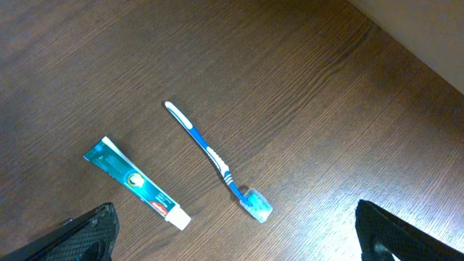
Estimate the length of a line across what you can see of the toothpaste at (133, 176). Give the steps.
Actual span ≈ 14.4 cm
Opposite edges: (94, 146), (190, 220)
Apparent span = √((190 - 94)² + (220 - 146)²) = 121 px
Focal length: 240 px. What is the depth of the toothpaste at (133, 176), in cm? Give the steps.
Distance from the camera = focal length × actual span / apparent span = 240 × 14.4 / 121 = 28.6 cm
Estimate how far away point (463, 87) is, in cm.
33.7
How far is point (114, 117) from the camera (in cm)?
30.1
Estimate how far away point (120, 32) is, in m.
0.334
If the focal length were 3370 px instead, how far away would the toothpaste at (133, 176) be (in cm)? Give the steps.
Distance from the camera = focal length × actual span / apparent span = 3370 × 14.4 / 121 = 401.1 cm
